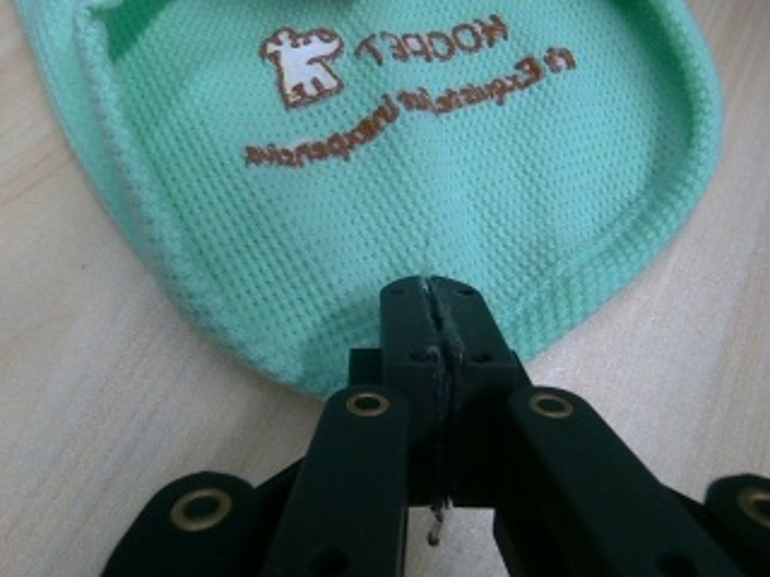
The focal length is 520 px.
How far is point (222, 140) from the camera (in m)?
0.120
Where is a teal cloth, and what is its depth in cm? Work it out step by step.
Location: (333, 147)
Opposite edges: (102, 197), (696, 197)
Size in pixels = 696 − 102 = 594 px
Actual size ≈ 14.1 cm
Distance = focal length × actual size ÷ size in pixels = 520 × 14.1 ÷ 594 = 12.3 cm
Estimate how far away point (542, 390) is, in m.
0.072
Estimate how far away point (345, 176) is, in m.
0.122
